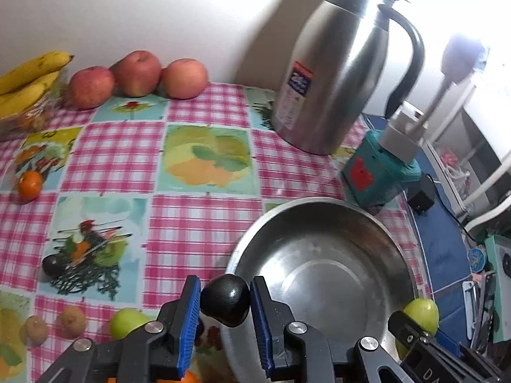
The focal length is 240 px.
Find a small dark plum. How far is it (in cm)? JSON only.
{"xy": [225, 305], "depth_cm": 10.8}
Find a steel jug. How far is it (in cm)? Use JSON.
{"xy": [331, 73], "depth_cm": 22.4}
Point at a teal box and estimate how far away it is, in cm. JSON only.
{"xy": [378, 175], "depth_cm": 24.4}
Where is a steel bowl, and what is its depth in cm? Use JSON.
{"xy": [320, 241], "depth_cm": 25.6}
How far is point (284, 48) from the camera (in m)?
0.330
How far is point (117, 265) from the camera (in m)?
0.217
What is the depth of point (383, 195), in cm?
26.1
